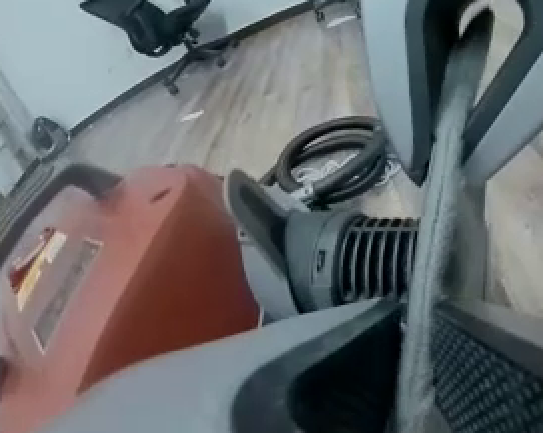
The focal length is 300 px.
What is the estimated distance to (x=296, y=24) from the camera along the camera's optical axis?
197.5cm

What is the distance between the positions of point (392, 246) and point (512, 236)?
45.4 cm

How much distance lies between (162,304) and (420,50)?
0.157m

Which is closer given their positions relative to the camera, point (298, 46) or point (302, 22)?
point (298, 46)

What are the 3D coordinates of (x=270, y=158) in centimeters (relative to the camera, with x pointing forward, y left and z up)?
(99.4, 0.8, 18.3)

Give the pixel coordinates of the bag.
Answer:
[444, 168]

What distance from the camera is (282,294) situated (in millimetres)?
161

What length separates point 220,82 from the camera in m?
1.845

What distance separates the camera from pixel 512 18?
2.521ft

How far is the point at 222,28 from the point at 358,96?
2.013 m

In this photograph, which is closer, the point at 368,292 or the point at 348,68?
the point at 368,292

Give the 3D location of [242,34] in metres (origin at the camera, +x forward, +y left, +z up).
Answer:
(2.408, 0.341, 1.497)

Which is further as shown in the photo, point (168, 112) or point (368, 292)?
point (168, 112)

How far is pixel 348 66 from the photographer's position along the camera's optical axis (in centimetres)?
113.9

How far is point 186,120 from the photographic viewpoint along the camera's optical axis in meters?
1.685

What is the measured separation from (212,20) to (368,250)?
282.5cm

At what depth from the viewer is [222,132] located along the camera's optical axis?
1.322m

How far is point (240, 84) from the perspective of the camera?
1632mm
